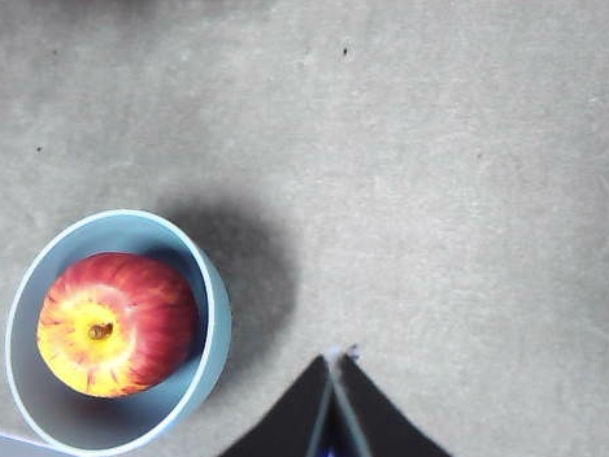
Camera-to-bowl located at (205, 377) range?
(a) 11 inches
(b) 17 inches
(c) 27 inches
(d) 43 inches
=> a
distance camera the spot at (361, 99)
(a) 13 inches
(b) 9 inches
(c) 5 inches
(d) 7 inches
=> a
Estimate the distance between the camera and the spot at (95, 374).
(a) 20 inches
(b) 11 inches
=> b
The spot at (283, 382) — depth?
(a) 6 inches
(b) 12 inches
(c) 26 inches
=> b
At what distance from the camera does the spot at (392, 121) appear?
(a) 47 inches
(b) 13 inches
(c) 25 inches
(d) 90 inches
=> b
